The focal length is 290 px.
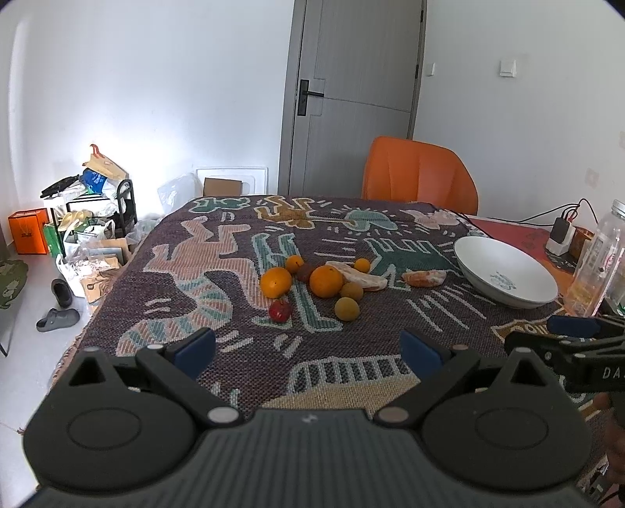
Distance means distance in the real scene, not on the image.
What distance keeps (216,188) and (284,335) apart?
1635 mm

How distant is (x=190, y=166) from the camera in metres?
1.690

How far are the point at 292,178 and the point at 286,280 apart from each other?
5.286ft

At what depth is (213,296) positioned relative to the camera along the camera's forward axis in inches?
13.10

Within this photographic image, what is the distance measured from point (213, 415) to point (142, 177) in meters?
2.024

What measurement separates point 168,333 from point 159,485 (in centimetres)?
26.8

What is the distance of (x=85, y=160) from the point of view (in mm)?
1490

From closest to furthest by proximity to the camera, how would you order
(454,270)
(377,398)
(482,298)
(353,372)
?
1. (377,398)
2. (353,372)
3. (482,298)
4. (454,270)

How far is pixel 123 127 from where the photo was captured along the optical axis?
1.461 meters

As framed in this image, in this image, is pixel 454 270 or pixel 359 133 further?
pixel 359 133

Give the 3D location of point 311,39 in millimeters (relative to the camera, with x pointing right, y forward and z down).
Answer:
(10, 1401, -1358)

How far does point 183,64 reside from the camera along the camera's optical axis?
1351 millimetres

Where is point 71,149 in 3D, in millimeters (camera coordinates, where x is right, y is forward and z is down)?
(-1684, 1422, -788)

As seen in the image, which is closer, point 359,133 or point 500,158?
point 500,158

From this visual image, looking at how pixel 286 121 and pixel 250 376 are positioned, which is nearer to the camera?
pixel 250 376

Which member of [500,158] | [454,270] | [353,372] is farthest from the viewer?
[500,158]

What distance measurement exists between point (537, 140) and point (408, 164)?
1.952 feet

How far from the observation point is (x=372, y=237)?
0.522 metres

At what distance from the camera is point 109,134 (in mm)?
1456

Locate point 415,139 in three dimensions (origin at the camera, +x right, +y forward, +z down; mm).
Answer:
(722, 1776, -835)

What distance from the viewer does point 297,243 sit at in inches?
18.40

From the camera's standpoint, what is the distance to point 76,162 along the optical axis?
147.8 cm

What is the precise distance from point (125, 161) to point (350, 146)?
59.52 inches
